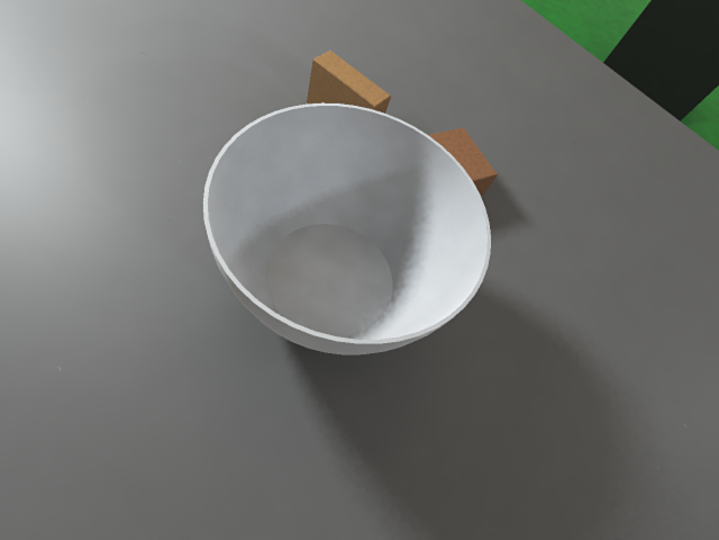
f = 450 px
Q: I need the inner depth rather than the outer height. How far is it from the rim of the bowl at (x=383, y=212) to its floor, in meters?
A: 0.08
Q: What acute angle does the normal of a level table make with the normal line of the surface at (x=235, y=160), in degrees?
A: 81
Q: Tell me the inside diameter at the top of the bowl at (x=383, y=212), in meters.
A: 0.16
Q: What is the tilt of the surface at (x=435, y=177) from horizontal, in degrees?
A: 79
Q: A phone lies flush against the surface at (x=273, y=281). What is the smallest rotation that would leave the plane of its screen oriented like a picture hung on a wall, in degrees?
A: 90
